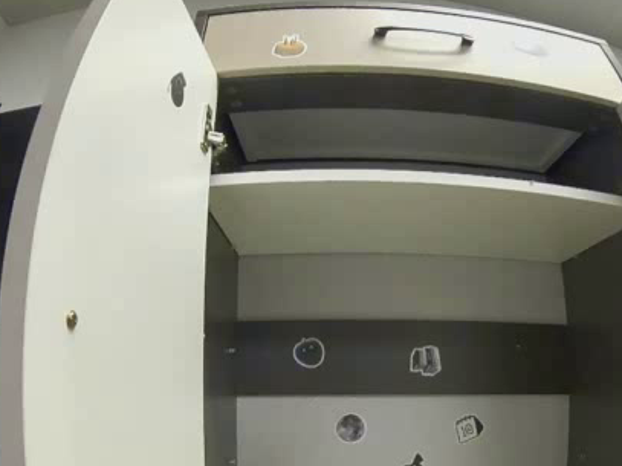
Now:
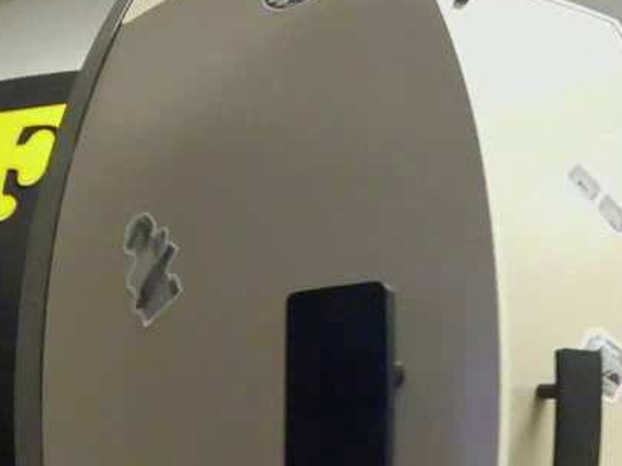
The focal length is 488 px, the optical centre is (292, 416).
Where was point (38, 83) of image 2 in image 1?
hidden
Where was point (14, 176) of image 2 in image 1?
hidden
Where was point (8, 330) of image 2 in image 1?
hidden
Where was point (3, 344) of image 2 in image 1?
hidden
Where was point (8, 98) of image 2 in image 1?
hidden
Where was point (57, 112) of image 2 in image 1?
hidden
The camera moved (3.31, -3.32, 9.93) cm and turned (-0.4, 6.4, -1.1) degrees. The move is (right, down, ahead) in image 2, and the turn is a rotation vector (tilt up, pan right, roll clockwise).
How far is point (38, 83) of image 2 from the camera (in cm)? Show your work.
Match in image 1: hidden, so can't triangulate
Estimated depth ≈ 72.2 cm
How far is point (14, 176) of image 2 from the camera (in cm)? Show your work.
Match in image 1: hidden, so can't triangulate
Estimated depth ≈ 71.3 cm
